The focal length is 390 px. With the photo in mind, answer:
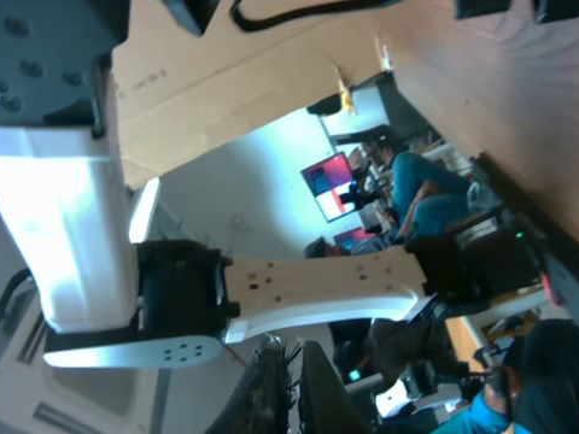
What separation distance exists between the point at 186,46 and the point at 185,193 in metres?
3.62

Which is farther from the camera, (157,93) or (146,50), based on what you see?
(157,93)

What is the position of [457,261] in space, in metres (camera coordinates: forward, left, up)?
(0.406, -0.177, -0.046)

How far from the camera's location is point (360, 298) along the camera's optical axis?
365mm

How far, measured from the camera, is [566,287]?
1.205ft

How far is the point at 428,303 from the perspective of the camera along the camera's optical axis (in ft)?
1.29

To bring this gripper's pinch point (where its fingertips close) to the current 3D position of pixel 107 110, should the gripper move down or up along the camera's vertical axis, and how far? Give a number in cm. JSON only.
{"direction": "up", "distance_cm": 7.8}

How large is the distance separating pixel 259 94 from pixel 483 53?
22.58 inches

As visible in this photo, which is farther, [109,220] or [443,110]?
[443,110]

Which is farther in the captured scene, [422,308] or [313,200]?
[313,200]

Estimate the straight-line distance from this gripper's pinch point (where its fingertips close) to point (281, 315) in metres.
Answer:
0.26

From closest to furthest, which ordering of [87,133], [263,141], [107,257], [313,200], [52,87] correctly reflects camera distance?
1. [52,87]
2. [87,133]
3. [107,257]
4. [263,141]
5. [313,200]

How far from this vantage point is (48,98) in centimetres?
14.4

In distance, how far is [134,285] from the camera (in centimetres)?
28.3

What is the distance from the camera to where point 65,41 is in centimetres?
12.8

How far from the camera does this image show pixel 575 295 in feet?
1.16

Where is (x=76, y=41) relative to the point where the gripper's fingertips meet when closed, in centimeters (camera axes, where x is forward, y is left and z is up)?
(3.4, 7.2, 9.2)

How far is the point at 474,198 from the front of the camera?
1.704 ft

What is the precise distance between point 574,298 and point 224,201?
4149 millimetres

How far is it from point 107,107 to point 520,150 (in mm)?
402

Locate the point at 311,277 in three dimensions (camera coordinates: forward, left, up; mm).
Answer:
(360, -21, -56)

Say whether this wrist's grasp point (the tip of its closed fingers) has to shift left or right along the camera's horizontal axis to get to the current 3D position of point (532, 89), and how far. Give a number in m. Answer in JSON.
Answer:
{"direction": "right", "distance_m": 0.211}

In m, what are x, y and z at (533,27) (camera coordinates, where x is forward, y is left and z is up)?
(0.295, -0.189, 0.147)

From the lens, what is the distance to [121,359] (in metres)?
0.30

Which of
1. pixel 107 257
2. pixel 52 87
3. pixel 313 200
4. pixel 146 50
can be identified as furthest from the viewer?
pixel 313 200

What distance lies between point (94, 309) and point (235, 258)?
0.394 ft

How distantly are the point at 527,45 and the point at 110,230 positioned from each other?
344 mm
